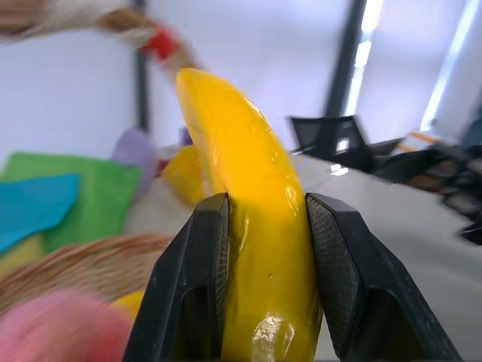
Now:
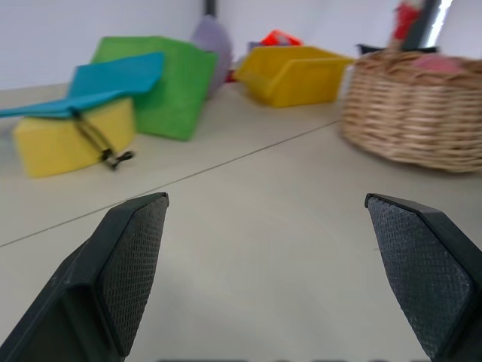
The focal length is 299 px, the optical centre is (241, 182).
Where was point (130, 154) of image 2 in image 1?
hidden
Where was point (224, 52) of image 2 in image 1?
[149, 162]
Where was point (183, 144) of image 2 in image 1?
hidden
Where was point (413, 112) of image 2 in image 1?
hidden
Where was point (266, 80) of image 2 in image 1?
[193, 184]
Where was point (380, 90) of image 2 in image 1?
hidden
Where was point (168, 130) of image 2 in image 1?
hidden
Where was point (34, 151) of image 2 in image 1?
out of view
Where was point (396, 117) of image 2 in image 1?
hidden
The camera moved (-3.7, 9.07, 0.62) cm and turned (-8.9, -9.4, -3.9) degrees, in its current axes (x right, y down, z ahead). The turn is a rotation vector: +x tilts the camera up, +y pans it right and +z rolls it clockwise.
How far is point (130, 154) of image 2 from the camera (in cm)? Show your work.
Same point in image 1: hidden, so can't triangulate
Depth ≈ 30.5 cm
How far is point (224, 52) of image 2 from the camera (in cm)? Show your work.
Same point in image 1: (149, 162)
Lens distortion: small
Corrected for the turn = (149, 162) rotated by (8.9, 9.4, 3.9) degrees = (202, 111)
Disparity in y = 111 − 52 = 59 px
Pixels from centre = 111 − 182 = -71 px
Depth = (focal length × move down − pixels from centre × move ahead) / disparity = (299 × 9.07 − (-71) × 0.62) / 59 = (2711.93 − (-44.02)) / 59 = 2755.95 / 59 = 46.7 cm
